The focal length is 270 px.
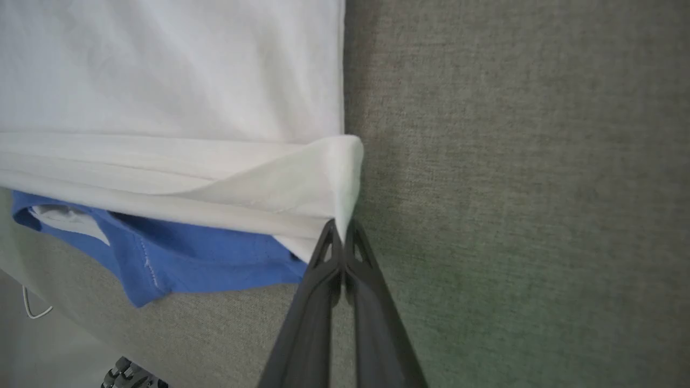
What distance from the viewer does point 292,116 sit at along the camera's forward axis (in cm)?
11.7

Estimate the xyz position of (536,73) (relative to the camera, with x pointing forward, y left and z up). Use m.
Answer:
(0.093, -0.070, 0.043)

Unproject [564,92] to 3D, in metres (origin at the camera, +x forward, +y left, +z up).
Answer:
(0.090, -0.077, 0.035)

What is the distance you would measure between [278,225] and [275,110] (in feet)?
0.168

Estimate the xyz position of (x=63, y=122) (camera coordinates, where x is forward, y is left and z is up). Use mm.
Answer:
(172, 189, 48)

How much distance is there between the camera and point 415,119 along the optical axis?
0.346 ft

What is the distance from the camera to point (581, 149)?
0.286 feet

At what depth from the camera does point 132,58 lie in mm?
149

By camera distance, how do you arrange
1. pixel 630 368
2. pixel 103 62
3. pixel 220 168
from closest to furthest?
pixel 630 368
pixel 220 168
pixel 103 62

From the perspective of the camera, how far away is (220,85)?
0.424ft

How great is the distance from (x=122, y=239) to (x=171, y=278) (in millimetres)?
40

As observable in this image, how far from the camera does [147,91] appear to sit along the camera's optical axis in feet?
0.484

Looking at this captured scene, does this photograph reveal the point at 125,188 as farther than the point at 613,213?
Yes

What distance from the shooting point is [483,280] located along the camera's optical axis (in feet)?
0.312

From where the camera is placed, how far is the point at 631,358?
0.079 metres

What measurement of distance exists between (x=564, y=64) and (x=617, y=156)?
3.6cm

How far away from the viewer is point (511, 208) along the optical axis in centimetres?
9.3

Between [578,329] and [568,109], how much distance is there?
7.5 cm

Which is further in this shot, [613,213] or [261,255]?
[261,255]

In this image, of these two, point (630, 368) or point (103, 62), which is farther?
point (103, 62)

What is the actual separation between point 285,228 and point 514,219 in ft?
0.291

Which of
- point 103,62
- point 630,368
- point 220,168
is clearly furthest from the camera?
point 103,62

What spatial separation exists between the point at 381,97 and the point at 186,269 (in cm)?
13.5
